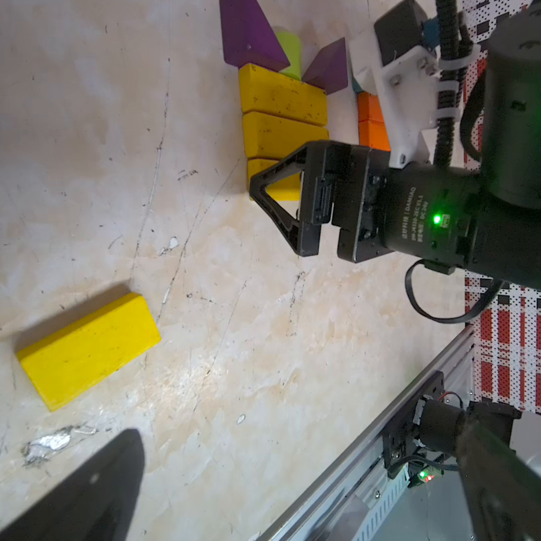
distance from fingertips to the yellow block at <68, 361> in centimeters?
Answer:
The yellow block at <68, 361> is 13.5 cm away.
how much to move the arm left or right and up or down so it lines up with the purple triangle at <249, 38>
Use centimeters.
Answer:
Go 3.5 cm to the left and 11.5 cm up.
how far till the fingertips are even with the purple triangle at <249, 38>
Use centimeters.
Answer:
The purple triangle at <249, 38>: 20.0 cm.
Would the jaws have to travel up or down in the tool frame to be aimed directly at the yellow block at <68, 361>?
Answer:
In the gripper's frame, pointing straight at the yellow block at <68, 361> requires the gripper to move down.
